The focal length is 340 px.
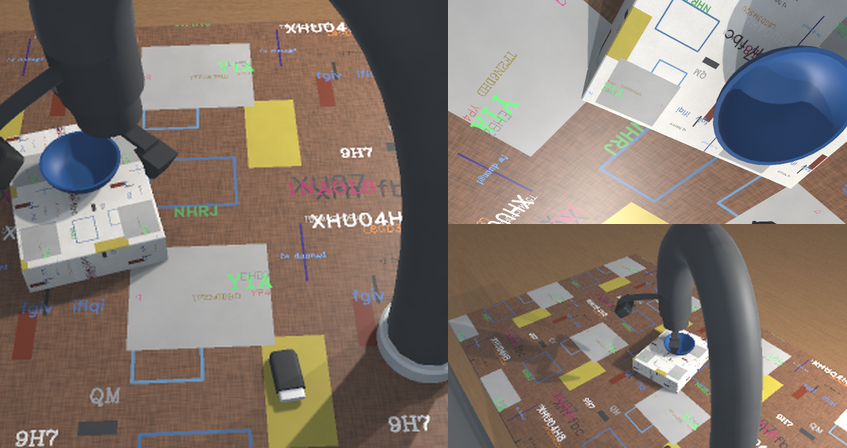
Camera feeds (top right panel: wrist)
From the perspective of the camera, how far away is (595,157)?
0.307 meters

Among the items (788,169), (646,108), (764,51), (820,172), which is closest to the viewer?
(764,51)

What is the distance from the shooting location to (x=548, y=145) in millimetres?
297

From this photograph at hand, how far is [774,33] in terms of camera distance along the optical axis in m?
0.198

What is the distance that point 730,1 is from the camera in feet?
0.612

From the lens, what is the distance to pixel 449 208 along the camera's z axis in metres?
0.341

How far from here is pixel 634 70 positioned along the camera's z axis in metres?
0.209

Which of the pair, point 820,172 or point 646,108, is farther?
point 820,172

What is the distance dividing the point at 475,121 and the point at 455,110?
17mm

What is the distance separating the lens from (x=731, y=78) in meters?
0.187

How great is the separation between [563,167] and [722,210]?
6.90 inches

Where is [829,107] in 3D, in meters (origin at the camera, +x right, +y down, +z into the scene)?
(0.117, -0.003, 0.215)

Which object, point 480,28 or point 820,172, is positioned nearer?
point 480,28

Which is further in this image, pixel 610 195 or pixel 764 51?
pixel 610 195

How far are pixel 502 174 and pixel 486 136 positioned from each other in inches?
1.84

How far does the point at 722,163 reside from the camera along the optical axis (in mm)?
318

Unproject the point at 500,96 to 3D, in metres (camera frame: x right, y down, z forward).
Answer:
(-0.116, -0.013, 0.265)

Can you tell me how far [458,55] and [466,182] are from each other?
0.138 meters

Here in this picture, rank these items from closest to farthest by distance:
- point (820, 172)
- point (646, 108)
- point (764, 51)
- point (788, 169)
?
1. point (764, 51)
2. point (646, 108)
3. point (788, 169)
4. point (820, 172)

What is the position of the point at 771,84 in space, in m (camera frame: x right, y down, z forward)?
(0.080, -0.018, 0.215)

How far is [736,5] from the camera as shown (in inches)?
7.40

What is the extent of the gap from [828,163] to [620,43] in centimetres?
24.5

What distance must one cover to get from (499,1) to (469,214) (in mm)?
237
